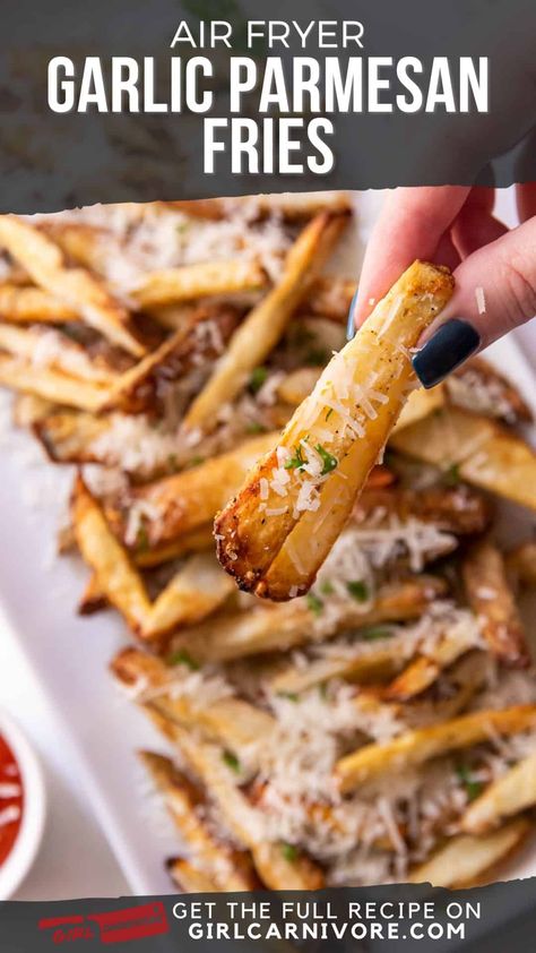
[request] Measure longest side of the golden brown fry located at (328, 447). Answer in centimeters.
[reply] 7.6 centimetres
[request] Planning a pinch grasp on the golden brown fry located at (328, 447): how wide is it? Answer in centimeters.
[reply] 1.9 centimetres
